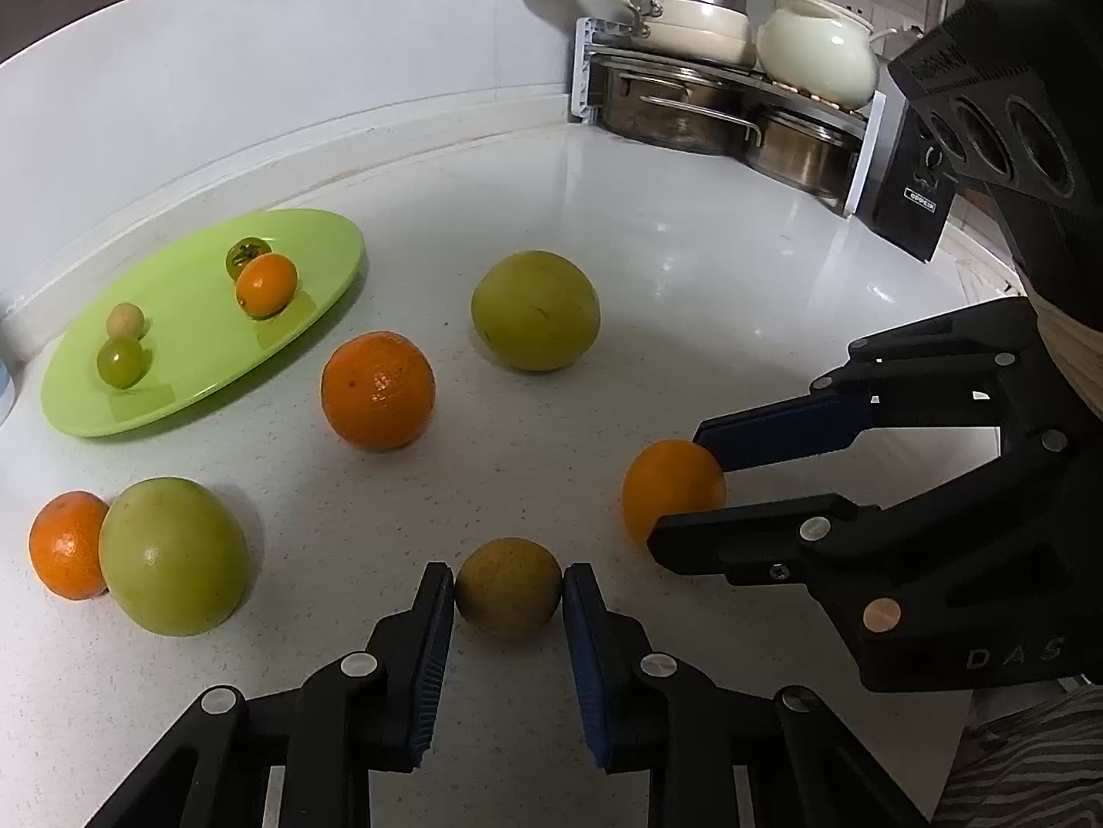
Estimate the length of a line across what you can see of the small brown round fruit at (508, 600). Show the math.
True size ≈ 2.6 cm
Endpoints: (508, 538), (508, 637)
Apparent size = 637 − 538 = 99 px
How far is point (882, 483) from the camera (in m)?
0.162
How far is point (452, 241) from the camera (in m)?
0.280
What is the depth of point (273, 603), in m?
0.131
